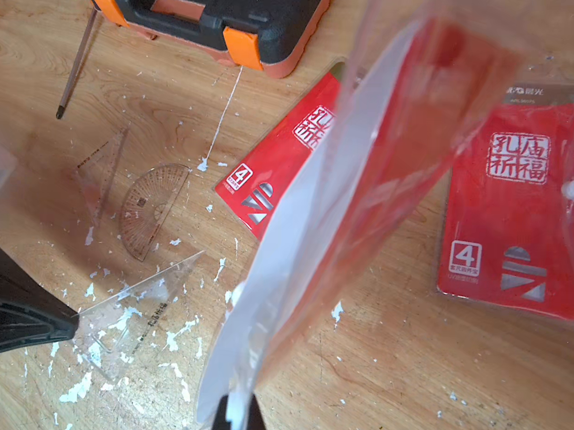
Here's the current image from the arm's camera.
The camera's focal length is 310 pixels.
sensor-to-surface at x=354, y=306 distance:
250 millimeters.
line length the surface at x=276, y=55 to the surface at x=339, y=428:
287 millimeters.
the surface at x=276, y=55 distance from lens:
290 millimeters.
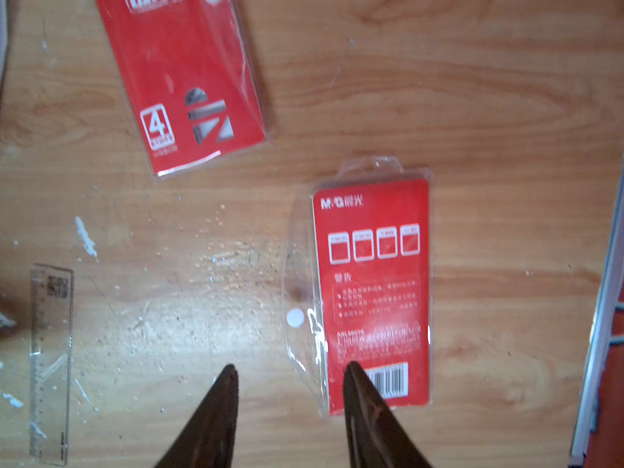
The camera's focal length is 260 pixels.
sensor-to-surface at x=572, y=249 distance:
203 millimeters.
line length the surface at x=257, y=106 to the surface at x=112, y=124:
96 millimeters.
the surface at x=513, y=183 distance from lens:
191 millimeters.
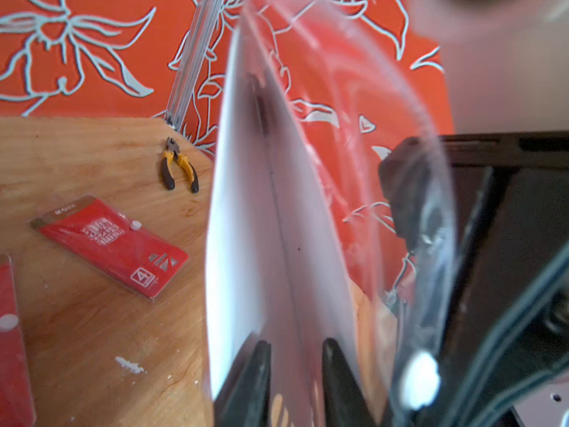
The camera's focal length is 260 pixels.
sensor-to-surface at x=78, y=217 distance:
344 millimeters.
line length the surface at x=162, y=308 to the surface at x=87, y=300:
74 millimeters.
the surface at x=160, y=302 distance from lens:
323 millimeters.
